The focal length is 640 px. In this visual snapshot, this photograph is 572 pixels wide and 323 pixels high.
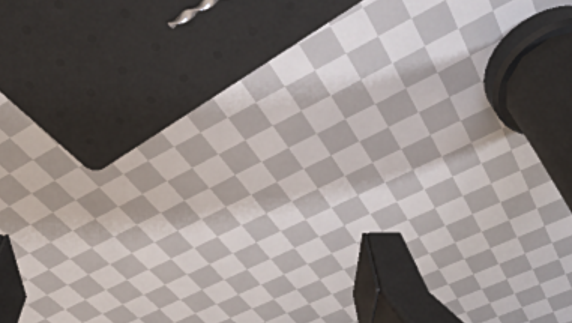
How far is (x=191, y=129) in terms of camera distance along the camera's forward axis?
451 mm

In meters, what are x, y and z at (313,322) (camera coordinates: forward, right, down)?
(0.591, 0.025, 0.149)

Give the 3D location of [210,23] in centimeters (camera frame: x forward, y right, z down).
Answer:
(40.3, -4.8, -8.7)

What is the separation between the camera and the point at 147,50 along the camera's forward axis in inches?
16.15

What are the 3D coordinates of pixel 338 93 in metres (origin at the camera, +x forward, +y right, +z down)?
(0.443, 0.036, -0.046)

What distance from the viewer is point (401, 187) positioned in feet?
1.64

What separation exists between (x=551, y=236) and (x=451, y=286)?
94 mm

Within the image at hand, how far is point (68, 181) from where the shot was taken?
0.47m

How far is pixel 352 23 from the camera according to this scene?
1.352 feet

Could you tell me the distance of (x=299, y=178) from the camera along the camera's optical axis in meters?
0.49

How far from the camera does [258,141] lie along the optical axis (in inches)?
18.19

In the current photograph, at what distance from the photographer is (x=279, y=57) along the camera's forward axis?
422 mm

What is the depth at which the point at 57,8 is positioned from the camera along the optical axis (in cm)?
38.8
